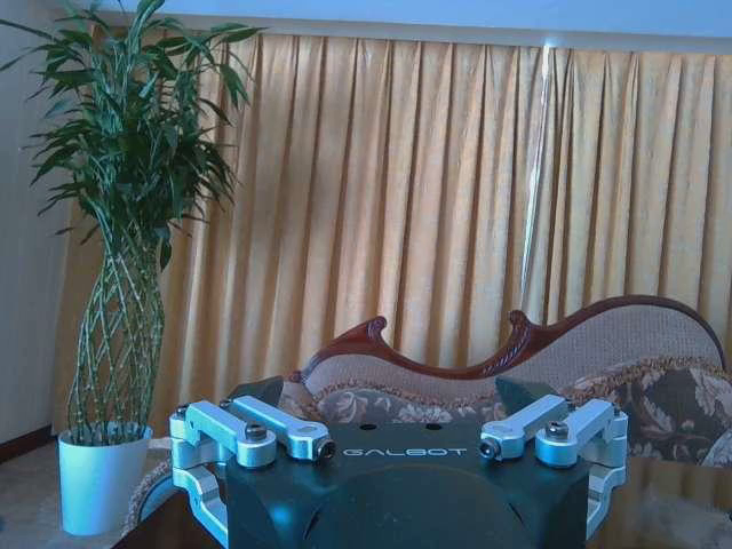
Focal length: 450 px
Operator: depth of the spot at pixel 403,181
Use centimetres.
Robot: 237.3 cm.
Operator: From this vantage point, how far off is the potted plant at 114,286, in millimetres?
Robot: 1745 mm.
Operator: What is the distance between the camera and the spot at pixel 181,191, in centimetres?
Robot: 173.5 cm.
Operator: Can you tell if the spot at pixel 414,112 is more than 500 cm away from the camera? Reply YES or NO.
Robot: NO.
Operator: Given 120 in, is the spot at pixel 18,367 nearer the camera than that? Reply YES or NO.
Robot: YES.
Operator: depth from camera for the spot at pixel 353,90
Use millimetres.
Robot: 2415 mm.
